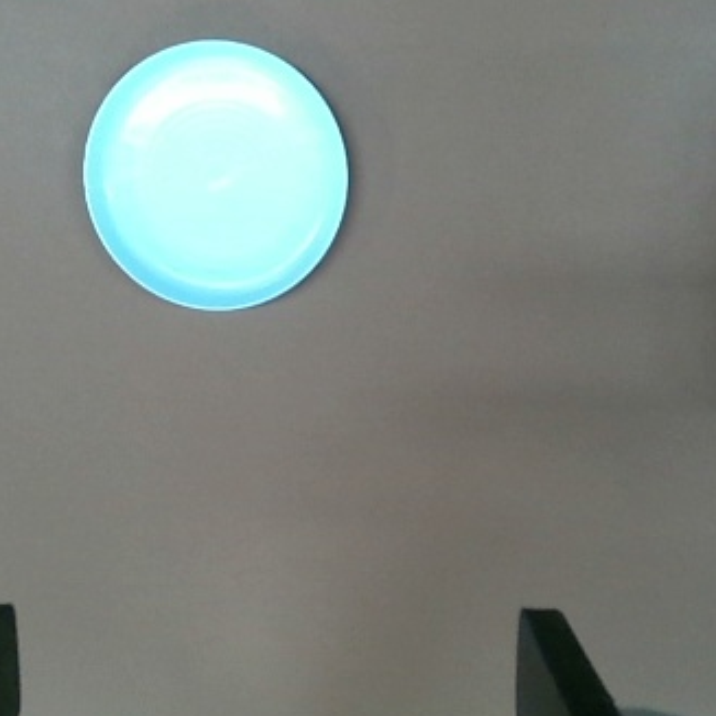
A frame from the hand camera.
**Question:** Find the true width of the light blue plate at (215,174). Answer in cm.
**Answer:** 18.6 centimetres

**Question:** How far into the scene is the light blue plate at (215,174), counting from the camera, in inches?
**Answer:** 23.6 inches

